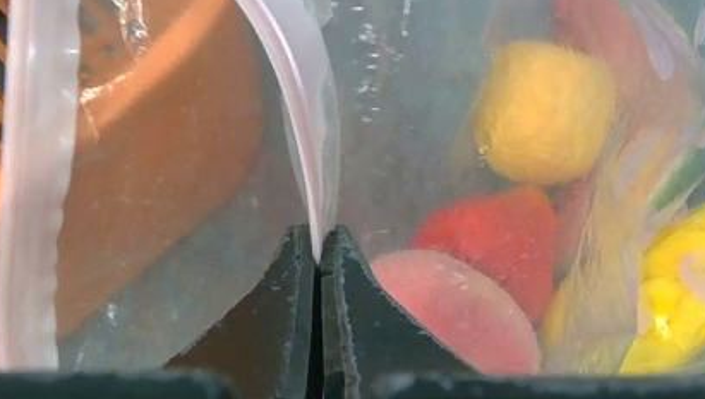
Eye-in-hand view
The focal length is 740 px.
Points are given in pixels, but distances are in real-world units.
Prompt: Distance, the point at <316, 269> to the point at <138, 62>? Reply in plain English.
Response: I'd say 9.2 cm.

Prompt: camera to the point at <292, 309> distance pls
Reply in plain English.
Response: About 10.0 cm from the camera.

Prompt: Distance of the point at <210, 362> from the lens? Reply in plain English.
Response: About 8.2 cm.

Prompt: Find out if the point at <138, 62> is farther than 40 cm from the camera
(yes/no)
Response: No.

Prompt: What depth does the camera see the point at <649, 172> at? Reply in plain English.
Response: Approximately 30.6 cm.

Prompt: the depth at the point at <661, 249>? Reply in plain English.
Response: Estimated at 30.3 cm.

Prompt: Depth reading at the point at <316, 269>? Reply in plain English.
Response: 12.0 cm, roughly.

